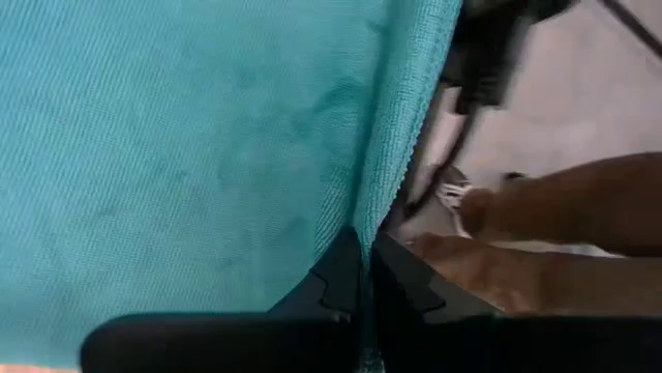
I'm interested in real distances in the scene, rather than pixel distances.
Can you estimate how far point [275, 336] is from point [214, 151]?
About 4.3 in.
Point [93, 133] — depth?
About 4.6 in.
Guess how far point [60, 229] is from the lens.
About 4.5 in.
